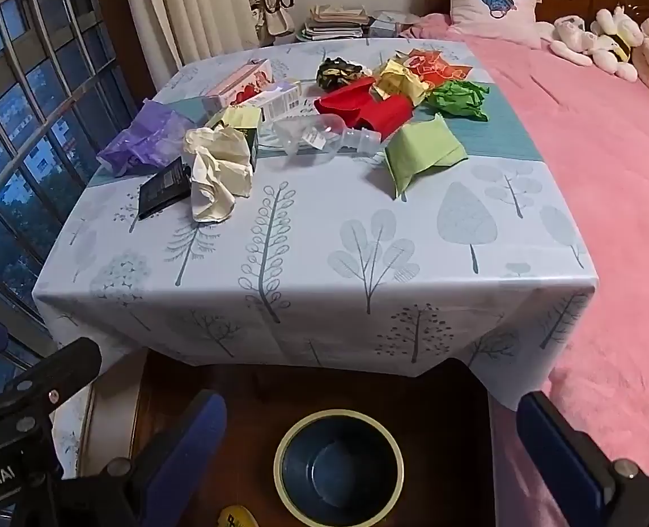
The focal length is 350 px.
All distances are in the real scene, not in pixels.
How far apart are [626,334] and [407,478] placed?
0.612 meters

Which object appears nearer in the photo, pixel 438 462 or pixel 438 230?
pixel 438 230

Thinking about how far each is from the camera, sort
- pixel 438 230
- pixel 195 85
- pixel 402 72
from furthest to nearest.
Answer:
pixel 195 85, pixel 402 72, pixel 438 230

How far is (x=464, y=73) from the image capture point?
1.506 feet

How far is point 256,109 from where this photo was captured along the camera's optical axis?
40.2 centimetres

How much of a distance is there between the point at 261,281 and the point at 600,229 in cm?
54.2

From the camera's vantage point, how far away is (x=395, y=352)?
1.215 ft

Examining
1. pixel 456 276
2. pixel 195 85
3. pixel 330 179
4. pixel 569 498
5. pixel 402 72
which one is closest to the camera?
pixel 569 498

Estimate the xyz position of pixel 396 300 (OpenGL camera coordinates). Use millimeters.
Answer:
(60, -31, -286)

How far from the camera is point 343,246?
306 millimetres

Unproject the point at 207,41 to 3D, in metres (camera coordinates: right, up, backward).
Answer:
(-0.373, 0.667, -0.845)

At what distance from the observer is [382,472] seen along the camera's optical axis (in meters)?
0.706

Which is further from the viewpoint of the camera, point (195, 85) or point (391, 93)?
point (195, 85)

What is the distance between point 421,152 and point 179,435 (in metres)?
0.303

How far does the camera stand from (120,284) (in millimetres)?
319

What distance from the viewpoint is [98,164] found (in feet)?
2.643

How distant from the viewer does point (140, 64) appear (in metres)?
0.795

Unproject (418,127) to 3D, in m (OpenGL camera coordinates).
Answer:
(0.087, 0.135, -0.312)

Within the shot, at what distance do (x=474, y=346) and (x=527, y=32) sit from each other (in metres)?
1.302

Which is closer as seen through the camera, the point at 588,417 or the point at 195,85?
the point at 588,417

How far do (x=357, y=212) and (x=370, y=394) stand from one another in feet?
2.141

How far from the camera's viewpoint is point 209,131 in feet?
1.051

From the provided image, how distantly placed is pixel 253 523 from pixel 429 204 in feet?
2.704
